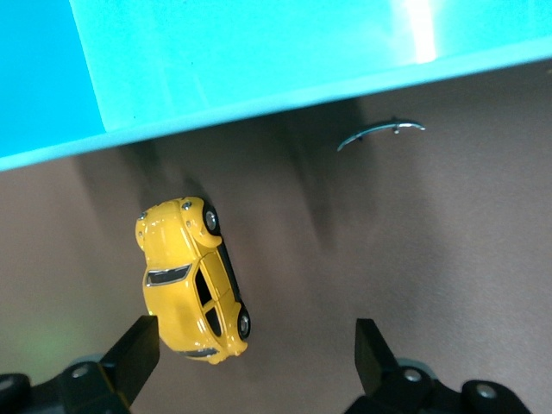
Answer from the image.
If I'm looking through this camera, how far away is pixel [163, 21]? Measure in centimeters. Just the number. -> 18.0
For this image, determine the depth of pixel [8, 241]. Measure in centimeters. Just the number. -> 25.3
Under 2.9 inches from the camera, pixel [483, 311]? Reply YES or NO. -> NO
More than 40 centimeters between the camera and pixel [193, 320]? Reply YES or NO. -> NO
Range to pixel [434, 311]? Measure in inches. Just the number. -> 7.2
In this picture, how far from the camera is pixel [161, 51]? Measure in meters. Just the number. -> 0.184
